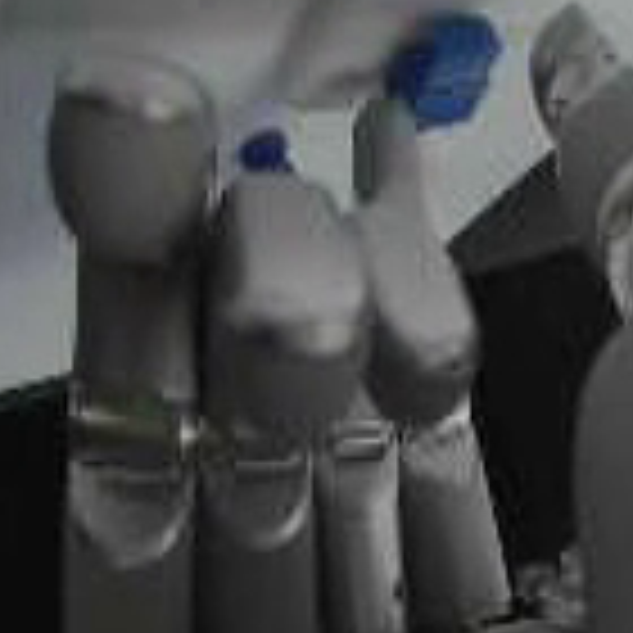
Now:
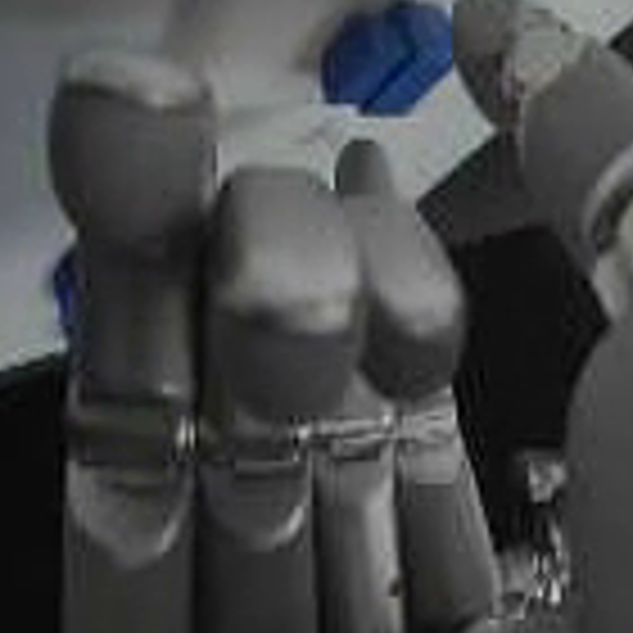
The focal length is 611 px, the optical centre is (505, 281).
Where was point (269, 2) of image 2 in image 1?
[379, 19]
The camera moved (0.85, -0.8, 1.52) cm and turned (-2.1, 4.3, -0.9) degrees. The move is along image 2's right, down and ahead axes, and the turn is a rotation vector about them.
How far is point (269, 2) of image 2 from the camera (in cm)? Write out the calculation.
Same point in image 1: (379, 19)
Lens distortion: too large to triangulate
Depth by eye ≈ 10.1 cm
